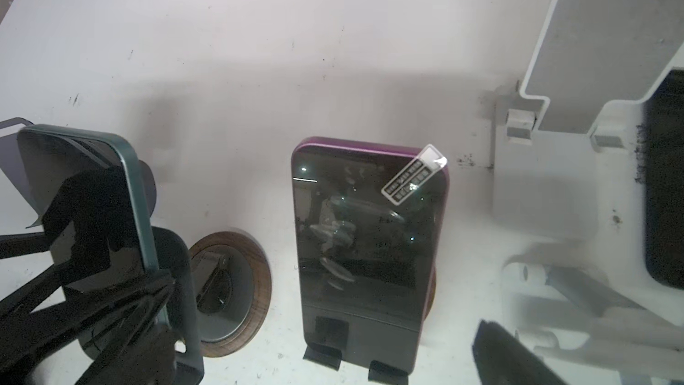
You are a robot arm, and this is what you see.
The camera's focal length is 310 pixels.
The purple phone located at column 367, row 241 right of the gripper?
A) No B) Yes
B

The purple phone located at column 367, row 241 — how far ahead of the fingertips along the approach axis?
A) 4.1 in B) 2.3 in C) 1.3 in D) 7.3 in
B

